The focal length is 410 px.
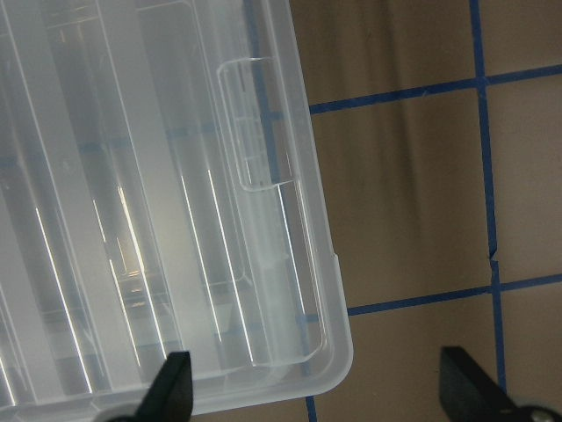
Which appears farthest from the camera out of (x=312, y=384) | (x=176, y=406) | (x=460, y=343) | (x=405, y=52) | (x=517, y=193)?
(x=460, y=343)

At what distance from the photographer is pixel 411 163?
46.0 cm

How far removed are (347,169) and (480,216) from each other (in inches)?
6.52

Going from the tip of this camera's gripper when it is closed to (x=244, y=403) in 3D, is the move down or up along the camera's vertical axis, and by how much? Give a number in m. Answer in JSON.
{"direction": "down", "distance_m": 0.093}

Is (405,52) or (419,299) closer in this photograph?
(405,52)

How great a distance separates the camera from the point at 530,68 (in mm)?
443

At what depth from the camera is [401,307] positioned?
49.1 cm

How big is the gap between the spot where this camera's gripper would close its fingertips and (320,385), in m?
0.180

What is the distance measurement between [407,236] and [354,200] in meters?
0.076

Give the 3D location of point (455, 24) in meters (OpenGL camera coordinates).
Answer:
(0.184, 0.199, -0.434)

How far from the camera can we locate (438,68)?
442 mm

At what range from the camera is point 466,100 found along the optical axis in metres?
0.449

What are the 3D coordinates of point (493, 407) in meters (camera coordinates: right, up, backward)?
(0.057, -0.053, -0.110)

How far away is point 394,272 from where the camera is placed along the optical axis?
0.483 m

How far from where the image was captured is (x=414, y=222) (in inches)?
18.59

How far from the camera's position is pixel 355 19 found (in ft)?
1.417

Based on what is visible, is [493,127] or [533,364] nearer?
[493,127]

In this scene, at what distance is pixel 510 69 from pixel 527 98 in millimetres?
37

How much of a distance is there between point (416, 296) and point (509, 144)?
0.666 ft

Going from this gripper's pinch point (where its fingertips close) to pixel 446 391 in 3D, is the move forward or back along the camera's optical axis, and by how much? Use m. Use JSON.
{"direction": "back", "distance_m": 0.020}

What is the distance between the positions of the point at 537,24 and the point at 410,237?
267 mm

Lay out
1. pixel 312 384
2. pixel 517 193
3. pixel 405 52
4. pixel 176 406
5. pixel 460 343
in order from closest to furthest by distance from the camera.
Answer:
pixel 176 406
pixel 312 384
pixel 405 52
pixel 517 193
pixel 460 343

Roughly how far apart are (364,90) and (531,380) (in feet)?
1.363

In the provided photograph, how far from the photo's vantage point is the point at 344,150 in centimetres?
45.6

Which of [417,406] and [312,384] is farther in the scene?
[417,406]

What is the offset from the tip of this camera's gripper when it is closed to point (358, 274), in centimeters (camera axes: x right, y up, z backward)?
(7.8, -1.8, -32.2)

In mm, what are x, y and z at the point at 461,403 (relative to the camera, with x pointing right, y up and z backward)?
(56, -60, -128)
